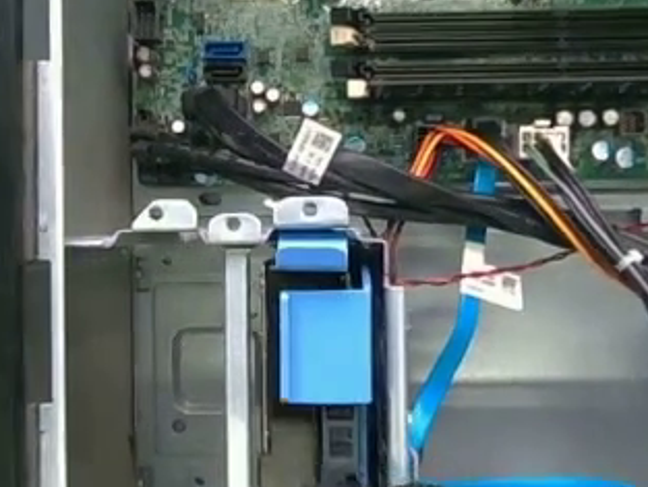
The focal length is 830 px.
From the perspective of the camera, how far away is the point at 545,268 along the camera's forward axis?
1.136 feet

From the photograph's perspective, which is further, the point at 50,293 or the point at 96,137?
the point at 96,137

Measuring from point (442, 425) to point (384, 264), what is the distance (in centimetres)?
16.7

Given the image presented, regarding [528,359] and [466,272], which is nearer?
[466,272]

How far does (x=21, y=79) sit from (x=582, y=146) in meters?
0.22

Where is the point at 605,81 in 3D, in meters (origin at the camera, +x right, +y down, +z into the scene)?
(0.103, -0.059, 0.298)

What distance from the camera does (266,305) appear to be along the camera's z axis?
0.642 feet

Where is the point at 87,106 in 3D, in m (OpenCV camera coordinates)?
(-0.078, -0.045, 0.269)

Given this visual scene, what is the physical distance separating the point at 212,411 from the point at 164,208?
176 millimetres

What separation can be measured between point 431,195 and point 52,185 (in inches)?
5.06

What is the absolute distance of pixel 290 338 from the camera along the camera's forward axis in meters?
0.19

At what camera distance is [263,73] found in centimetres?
32.8

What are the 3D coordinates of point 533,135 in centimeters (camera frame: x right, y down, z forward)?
(7.8, -4.0, 30.5)

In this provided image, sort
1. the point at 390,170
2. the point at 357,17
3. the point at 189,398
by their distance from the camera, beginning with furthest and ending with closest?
the point at 189,398
the point at 357,17
the point at 390,170

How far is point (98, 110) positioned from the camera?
280 millimetres

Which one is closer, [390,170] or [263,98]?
[390,170]

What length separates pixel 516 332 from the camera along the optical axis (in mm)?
347

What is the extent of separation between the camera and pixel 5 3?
0.17 m

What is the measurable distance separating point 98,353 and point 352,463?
130 millimetres

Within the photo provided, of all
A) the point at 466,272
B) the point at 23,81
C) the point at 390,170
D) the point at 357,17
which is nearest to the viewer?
the point at 23,81

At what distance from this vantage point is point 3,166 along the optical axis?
0.17 meters

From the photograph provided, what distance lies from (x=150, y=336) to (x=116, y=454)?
0.05 m

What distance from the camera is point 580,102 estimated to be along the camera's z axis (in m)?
0.32
